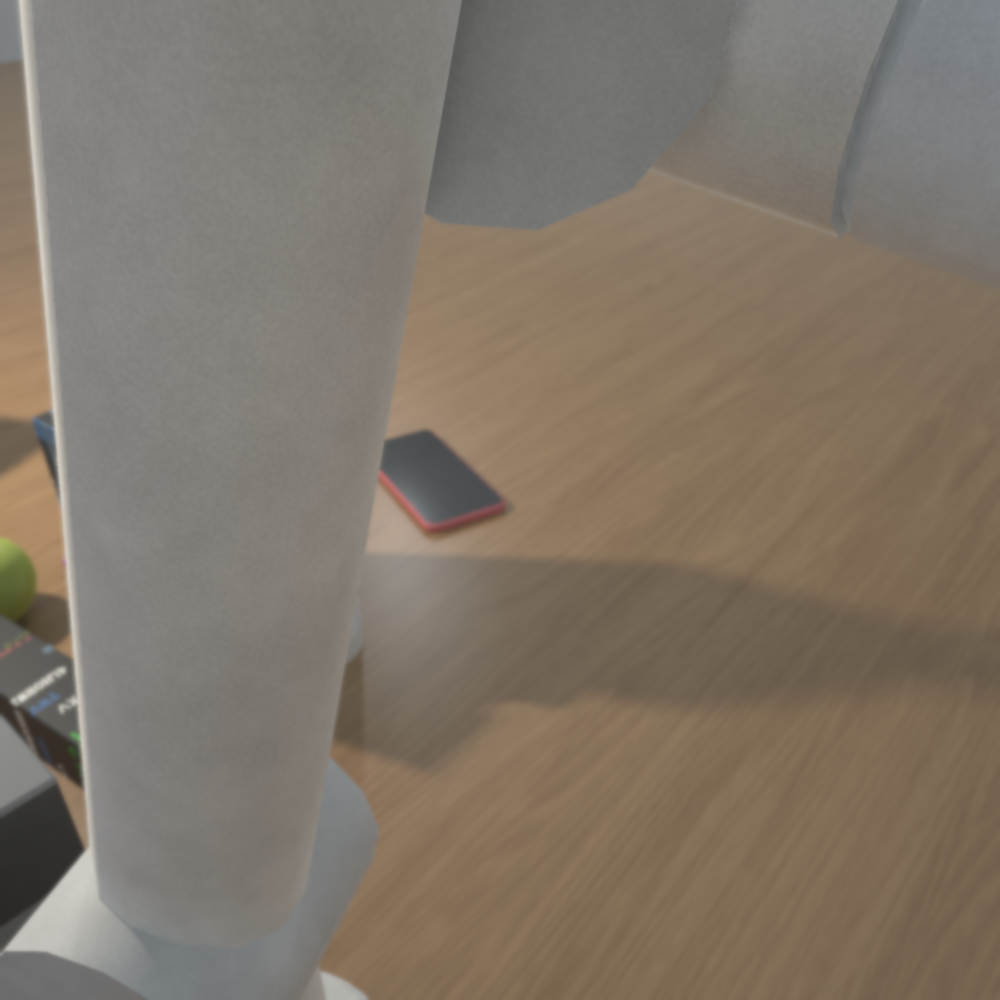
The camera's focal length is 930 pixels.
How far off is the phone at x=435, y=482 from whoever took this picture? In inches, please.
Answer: 30.5
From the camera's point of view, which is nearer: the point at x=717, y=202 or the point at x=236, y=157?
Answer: point at x=236, y=157
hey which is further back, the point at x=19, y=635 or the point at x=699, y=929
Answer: point at x=19, y=635
